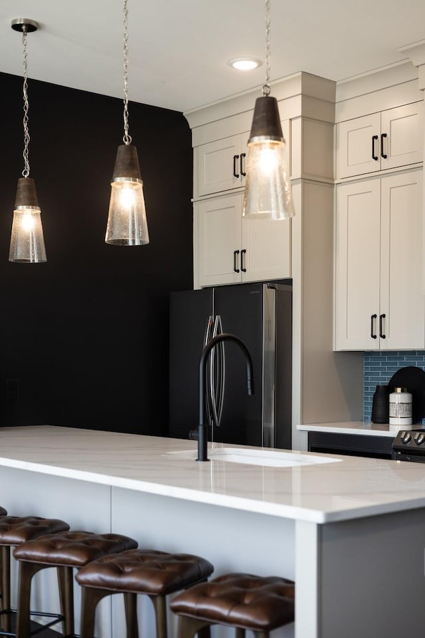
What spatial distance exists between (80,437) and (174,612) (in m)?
1.84

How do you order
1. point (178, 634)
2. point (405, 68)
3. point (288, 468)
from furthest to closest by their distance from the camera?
point (405, 68) > point (288, 468) > point (178, 634)

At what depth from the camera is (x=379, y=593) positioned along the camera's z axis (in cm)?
213

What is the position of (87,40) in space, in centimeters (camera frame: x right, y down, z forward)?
(-63, -141, 402)

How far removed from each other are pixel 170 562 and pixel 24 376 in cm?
244

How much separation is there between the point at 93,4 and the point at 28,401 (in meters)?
2.17

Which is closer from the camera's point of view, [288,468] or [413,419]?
[288,468]

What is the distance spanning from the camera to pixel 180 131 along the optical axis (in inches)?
210

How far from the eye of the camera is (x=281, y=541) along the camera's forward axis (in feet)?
7.66

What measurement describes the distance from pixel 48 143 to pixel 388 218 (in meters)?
2.03

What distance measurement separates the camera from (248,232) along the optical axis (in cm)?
499

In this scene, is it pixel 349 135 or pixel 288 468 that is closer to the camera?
pixel 288 468

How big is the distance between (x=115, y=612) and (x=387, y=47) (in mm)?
3044

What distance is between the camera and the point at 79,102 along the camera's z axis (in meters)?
4.83

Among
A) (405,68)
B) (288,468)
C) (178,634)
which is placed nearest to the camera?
(178,634)

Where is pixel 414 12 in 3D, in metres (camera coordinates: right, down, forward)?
(0.94, -1.42, 3.69)

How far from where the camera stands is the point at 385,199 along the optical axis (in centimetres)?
454

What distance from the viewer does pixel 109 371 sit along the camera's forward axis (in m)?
4.89

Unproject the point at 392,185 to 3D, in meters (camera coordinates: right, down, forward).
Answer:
(1.02, -0.75, 4.50)

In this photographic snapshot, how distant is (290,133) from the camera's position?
473 centimetres

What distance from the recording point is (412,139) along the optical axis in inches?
173

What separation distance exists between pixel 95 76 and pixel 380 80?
5.35 feet
